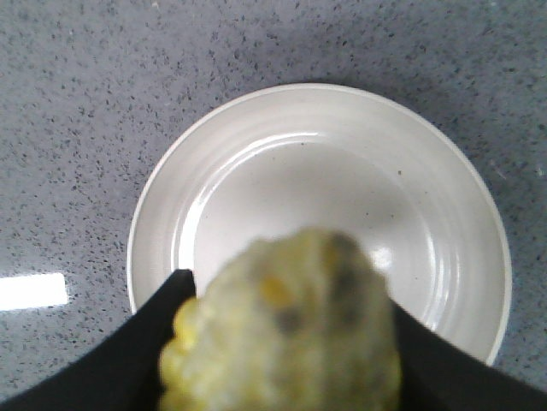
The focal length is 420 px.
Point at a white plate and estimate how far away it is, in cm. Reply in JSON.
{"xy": [285, 158], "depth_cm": 23.9}
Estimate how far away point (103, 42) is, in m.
0.269
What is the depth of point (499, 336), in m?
0.205
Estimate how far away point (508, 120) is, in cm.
22.7
